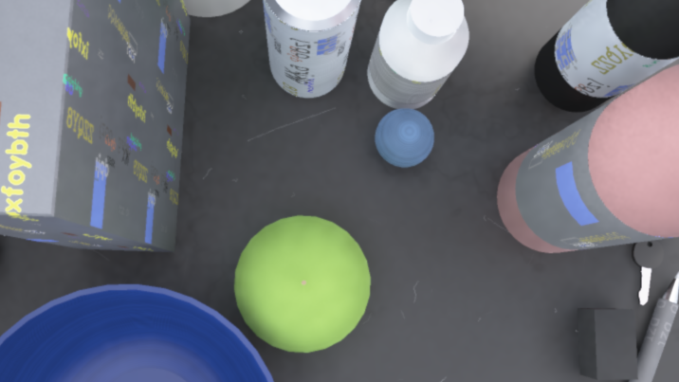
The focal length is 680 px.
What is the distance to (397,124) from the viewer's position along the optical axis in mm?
443

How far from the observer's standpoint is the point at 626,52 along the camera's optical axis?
0.383 meters

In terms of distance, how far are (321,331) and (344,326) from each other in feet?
0.051

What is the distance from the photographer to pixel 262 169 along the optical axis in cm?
47.1

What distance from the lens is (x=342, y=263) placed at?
1.295 ft

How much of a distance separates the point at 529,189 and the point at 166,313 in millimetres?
236

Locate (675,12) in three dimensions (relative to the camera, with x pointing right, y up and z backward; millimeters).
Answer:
(168, 89, -340)

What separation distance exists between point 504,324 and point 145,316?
0.785ft

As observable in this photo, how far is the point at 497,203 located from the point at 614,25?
0.150 meters

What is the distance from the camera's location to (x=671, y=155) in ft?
0.903

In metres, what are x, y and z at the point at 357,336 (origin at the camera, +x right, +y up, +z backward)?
(0.013, -0.099, -0.459)

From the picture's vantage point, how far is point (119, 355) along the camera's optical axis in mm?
440

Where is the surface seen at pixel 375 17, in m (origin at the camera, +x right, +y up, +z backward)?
(0.026, 0.125, -0.492)

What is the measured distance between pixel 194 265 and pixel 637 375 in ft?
0.989

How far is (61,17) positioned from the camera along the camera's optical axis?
0.778 feet

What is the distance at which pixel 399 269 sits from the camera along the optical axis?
0.468 metres

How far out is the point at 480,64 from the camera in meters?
0.492
